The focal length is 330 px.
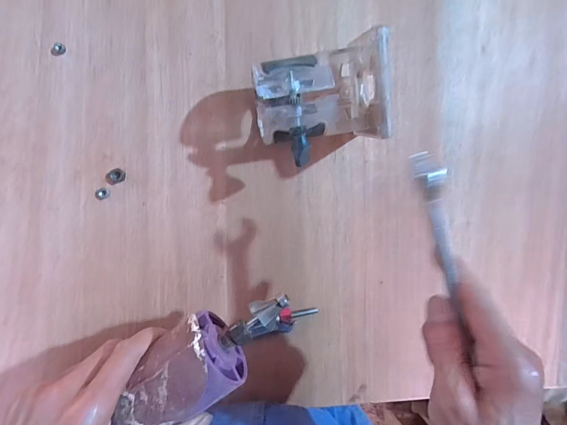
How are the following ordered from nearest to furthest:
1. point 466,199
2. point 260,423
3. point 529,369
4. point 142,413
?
point 529,369, point 142,413, point 260,423, point 466,199

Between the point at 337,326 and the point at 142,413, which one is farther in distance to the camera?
the point at 337,326

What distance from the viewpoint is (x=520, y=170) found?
0.382 m

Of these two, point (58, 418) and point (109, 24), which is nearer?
point (58, 418)

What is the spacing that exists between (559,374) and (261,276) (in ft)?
1.288

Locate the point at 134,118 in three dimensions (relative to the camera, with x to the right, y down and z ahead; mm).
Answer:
(-144, -91, 323)

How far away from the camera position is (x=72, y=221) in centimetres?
32.6

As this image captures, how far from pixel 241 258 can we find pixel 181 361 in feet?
0.445

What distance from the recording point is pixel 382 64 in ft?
0.855

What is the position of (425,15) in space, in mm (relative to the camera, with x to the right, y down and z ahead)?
(149, -206, 350)

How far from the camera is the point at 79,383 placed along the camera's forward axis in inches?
8.78

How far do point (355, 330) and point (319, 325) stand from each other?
4.2 centimetres

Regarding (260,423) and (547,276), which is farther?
(547,276)

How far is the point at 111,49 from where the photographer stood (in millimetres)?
317

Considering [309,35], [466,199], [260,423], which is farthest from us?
[466,199]

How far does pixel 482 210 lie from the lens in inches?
14.95

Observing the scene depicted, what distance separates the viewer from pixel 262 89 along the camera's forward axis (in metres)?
0.267

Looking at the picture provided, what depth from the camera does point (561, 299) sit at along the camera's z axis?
405 mm

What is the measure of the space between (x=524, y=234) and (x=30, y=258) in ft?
1.740

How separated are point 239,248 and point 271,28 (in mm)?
224

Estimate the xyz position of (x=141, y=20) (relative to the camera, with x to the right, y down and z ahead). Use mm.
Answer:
(-135, -182, 317)

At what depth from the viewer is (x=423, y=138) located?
0.363m

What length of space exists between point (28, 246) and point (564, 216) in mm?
581
